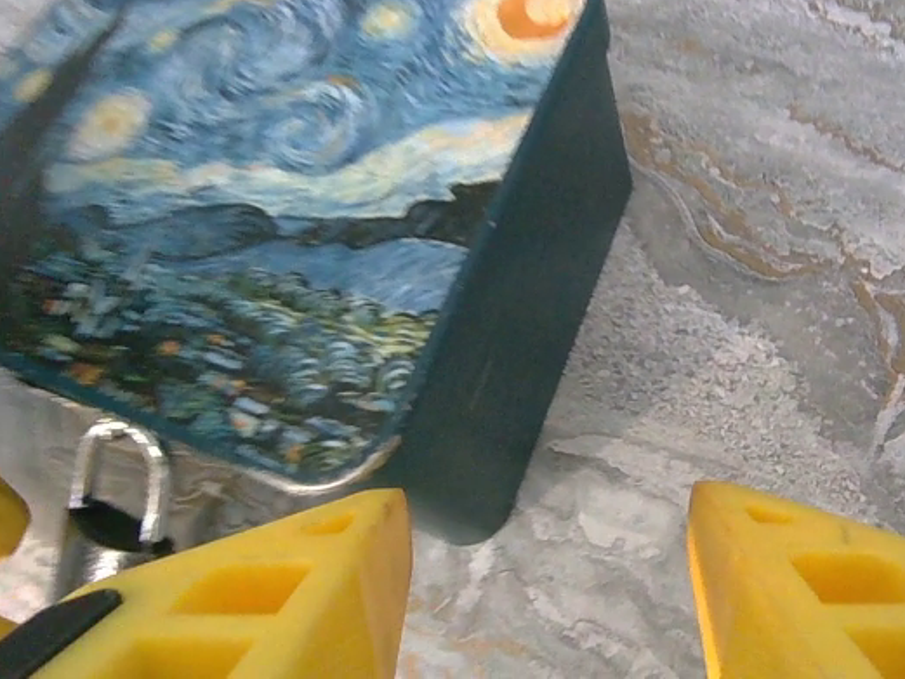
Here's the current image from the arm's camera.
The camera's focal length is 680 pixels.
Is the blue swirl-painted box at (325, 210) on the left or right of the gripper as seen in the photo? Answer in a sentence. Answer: Horizontally, the blue swirl-painted box at (325, 210) is offset from the gripper to the left.
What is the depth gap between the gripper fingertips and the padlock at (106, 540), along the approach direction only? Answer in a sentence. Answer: Along the gripper's pointing direction, the padlock at (106, 540) lies ahead of the fingertips by 2.0 inches.
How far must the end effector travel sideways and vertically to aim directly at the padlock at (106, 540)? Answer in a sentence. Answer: The sideways and vertical offset from the gripper's axis to the padlock at (106, 540) is 4.3 inches to the left and 2.4 inches down.
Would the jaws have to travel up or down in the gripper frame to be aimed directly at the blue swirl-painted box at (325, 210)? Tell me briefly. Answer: Shift up.
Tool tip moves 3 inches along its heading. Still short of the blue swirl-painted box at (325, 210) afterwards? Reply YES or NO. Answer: NO.
